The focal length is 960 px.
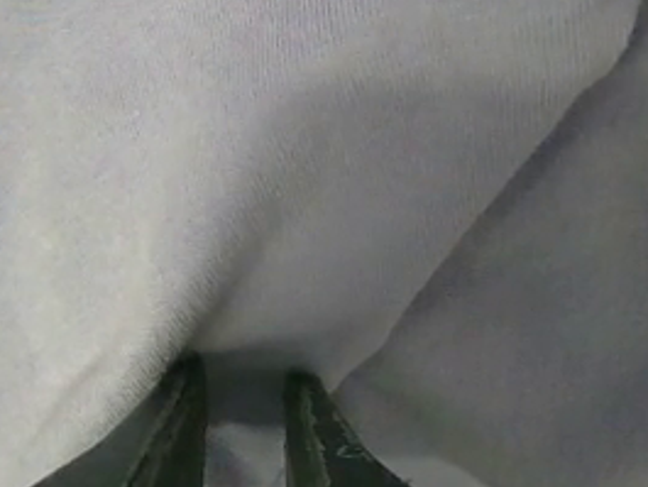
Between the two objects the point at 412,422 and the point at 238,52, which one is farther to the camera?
the point at 412,422

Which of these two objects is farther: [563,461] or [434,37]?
[563,461]

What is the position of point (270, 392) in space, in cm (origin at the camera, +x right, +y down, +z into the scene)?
(-0.8, 2.3, 14.8)

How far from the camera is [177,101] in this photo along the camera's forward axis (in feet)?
0.43

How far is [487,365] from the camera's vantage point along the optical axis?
14.0cm

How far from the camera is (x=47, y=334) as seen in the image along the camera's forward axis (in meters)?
0.16

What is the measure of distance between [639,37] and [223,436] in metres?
0.09

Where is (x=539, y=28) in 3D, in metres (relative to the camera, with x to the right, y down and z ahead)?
(0.026, -0.026, 0.117)

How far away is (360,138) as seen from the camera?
125mm

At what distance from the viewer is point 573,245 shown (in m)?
0.13

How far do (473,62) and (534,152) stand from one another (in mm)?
14

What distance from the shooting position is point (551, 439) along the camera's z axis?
0.14 m

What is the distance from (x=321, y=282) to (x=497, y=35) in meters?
0.04

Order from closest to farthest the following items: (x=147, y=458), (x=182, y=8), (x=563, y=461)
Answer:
(x=147, y=458) → (x=182, y=8) → (x=563, y=461)

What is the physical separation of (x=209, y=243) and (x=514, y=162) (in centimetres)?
4.3

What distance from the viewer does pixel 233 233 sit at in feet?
0.43

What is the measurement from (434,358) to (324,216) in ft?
0.09

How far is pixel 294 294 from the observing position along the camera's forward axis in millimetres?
136

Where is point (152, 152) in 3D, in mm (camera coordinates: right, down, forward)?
(-24, -13, 135)

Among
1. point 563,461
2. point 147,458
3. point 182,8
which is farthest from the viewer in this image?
point 563,461

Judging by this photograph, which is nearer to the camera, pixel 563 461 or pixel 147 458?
pixel 147 458

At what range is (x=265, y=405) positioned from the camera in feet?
0.49
